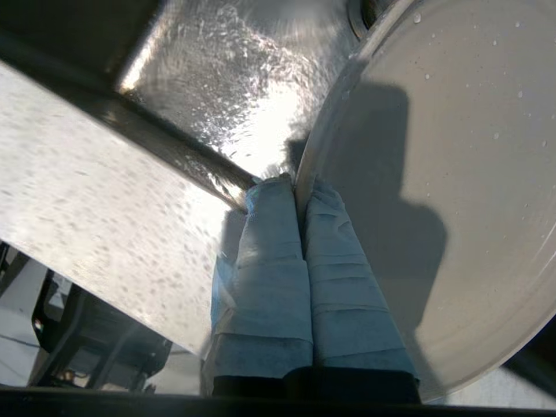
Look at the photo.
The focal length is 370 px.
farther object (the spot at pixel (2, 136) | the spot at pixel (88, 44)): spot at pixel (88, 44)
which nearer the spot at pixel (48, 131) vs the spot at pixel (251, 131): spot at pixel (48, 131)
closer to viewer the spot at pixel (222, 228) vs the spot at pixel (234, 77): spot at pixel (222, 228)
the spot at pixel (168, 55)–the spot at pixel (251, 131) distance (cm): 13.2
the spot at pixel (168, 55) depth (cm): 43.4
